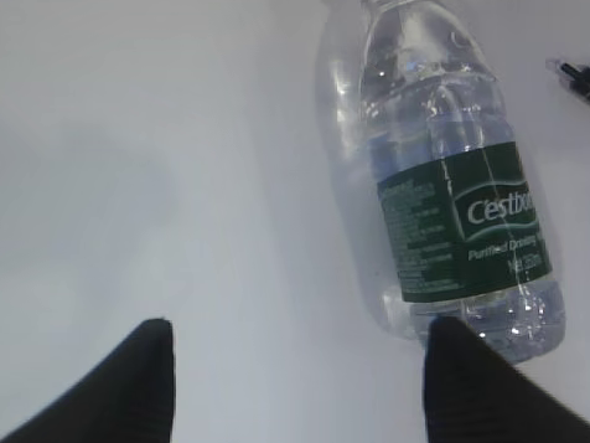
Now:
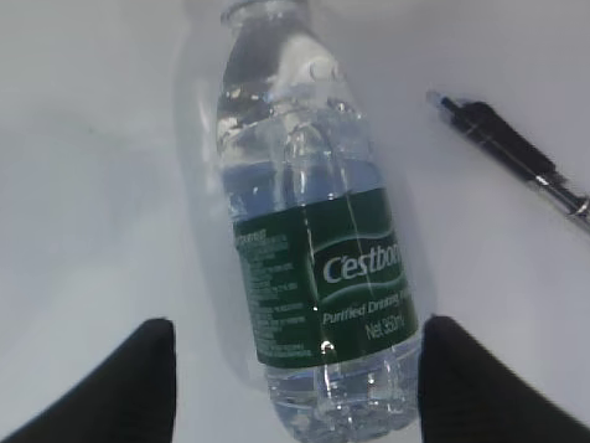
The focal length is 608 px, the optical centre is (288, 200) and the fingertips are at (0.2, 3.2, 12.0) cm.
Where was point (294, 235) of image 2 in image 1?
[439, 183]
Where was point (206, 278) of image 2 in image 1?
[349, 236]
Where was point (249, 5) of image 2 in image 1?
out of view
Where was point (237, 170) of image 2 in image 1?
[380, 133]
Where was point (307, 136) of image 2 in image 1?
[444, 98]
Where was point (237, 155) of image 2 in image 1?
[379, 120]
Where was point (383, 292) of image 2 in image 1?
[522, 232]
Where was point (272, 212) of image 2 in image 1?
[416, 165]
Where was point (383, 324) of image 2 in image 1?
[523, 260]
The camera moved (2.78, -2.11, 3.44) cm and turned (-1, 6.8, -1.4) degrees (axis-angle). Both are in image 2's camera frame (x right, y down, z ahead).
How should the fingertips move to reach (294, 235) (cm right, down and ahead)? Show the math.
Same point in image 1: (439, 183)
Lens distortion: small
Without the rotation = (439, 183) rotated by (1, -6.8, 1.4) degrees = (365, 176)
Disparity in x = 365 - 294 = 71 px
Pixels from centre = 365 - 288 = 77 px
Depth = (focal length · move right - pixels from centre · move ahead) / disparity = (608 · 2.78 - 77 · 3.44) / 71 = (1690.24 - 264.88) / 71 = 1425.36 / 71 = 20.1 cm
Right of the camera = (x - centre x) · depth / focal length = (294 - 288) · 20.1 / 608 = 0.2 cm
Down from the camera = (y - centre y) · depth / focal length = (235 - 200) · 20.1 / 608 = 1.2 cm
From the fingertips = (right, down, depth) - fingertips = (0.2, 1.2, 20.1) - (0.2, 3.2, 12.0) = (0.0, -2.0, 8.1) cm
Would the fingertips close on that exact spot? no
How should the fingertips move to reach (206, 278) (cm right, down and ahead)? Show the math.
Same point in image 1: (349, 236)
Lens distortion: small
Without the rotation = (349, 236) rotated by (1, -6.8, 1.4) degrees = (276, 226)
Disparity in x = 276 - 206 = 70 px
Pixels from centre = 276 - 288 = -12 px
Depth = (focal length · move right - pixels from centre · move ahead) / disparity = (608 · 2.78 - (-12) · 3.44) / 70 = (1690.24 - (-41.28)) / 70 = 1731.52 / 70 = 24.7 cm
Right of the camera = (x - centre x) · depth / focal length = (206 - 288) · 24.7 / 608 = -3.3 cm
Down from the camera = (y - centre y) · depth / focal length = (278 - 200) · 24.7 / 608 = 3.2 cm
From the fingertips = (right, down, depth) - fingertips = (-3.3, 3.2, 24.7) - (0.2, 3.2, 12.0) = (-3.5, 0.0, 12.7) cm
Would the fingertips close on that exact spot? no
